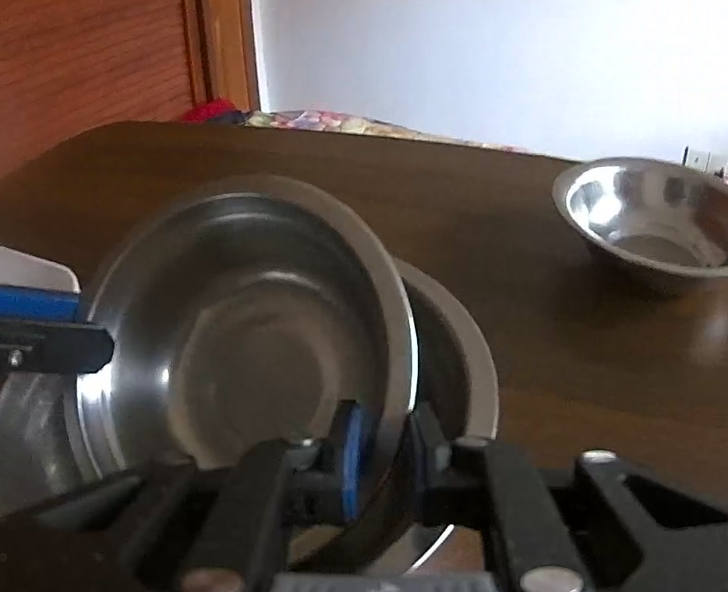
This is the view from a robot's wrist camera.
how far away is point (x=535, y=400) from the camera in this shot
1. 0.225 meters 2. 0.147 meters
1
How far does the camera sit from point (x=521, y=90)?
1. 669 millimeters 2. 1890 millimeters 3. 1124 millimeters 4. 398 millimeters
2
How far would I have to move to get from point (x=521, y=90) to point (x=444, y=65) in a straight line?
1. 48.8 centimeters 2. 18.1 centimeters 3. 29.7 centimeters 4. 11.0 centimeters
3
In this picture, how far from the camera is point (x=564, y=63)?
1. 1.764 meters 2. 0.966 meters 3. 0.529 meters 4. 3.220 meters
1
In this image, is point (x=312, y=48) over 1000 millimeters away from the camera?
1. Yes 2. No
1
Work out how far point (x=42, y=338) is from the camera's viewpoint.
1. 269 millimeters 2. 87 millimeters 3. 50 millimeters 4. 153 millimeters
4
